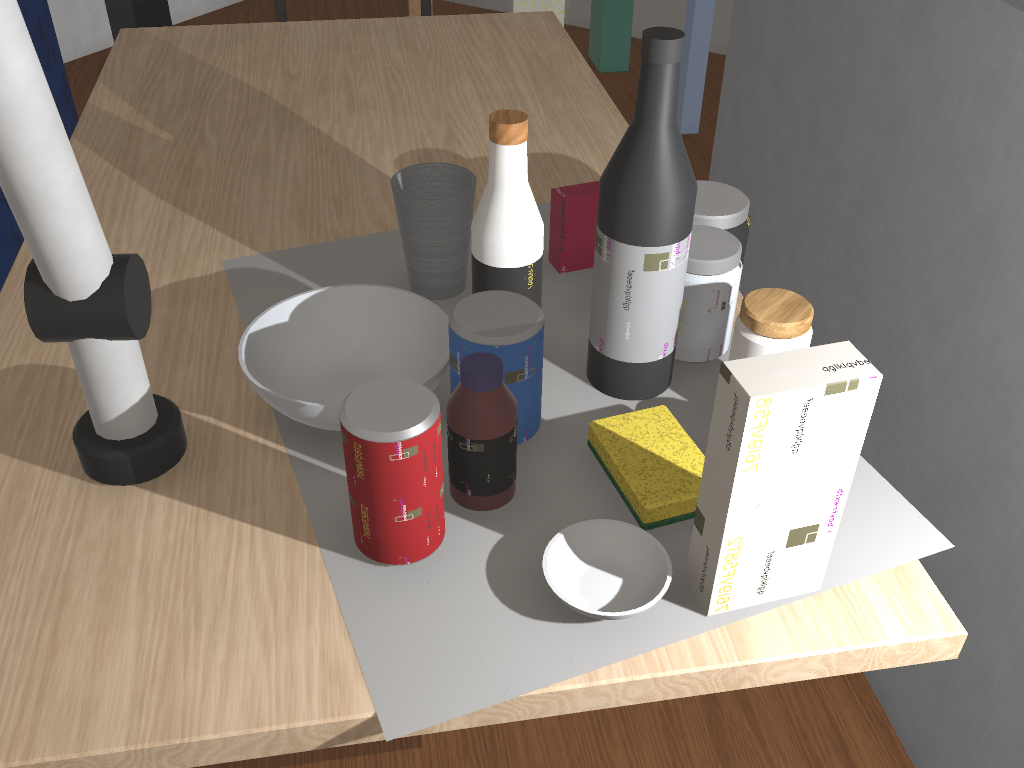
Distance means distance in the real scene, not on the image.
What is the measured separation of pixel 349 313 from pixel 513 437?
249 mm

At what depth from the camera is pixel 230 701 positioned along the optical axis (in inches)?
23.98

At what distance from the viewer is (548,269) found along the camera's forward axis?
1029mm

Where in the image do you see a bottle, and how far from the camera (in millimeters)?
(643, 235), 757 millimeters

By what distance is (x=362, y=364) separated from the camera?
2.895 ft

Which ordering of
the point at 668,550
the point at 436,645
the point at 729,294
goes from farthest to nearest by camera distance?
the point at 729,294
the point at 668,550
the point at 436,645

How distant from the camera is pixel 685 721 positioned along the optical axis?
1.467 m

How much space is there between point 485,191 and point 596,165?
47.5cm

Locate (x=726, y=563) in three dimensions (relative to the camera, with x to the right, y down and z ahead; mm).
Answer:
(138, 115, 636)

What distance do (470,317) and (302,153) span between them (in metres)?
0.601

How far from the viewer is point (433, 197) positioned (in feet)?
3.214

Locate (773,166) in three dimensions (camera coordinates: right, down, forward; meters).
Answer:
(0.448, -0.372, 1.695)

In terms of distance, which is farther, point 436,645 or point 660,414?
point 660,414

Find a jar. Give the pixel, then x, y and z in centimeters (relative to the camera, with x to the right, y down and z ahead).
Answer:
(709, 295), at (16.9, -7.6, 84.7)

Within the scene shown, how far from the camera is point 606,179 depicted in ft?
2.494

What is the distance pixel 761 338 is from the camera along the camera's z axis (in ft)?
2.508

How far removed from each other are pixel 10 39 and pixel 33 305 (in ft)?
0.639

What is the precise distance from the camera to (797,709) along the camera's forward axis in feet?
4.872

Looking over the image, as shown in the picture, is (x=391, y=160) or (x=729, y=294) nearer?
(x=729, y=294)
